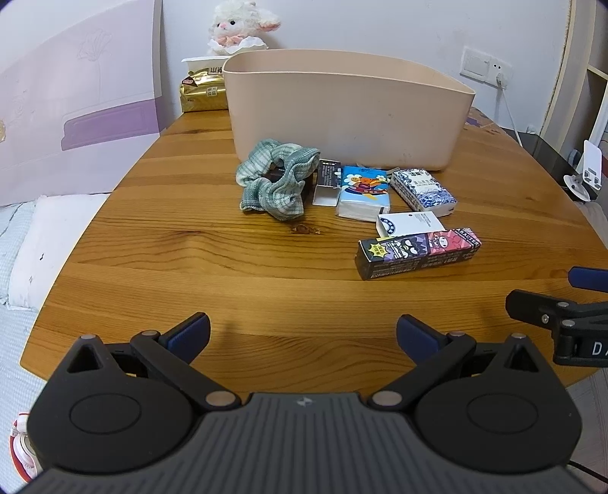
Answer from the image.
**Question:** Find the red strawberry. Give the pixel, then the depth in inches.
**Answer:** I'd need a view that shows the red strawberry, and this one doesn't.

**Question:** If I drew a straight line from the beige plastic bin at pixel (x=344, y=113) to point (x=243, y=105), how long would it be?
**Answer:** 3.9 in

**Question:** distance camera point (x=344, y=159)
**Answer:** 12.0 in

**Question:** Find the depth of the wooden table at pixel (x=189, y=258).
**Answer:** 9.0 in

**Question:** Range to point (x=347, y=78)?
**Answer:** 9.0 in

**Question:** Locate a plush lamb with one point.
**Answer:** (x=239, y=28)

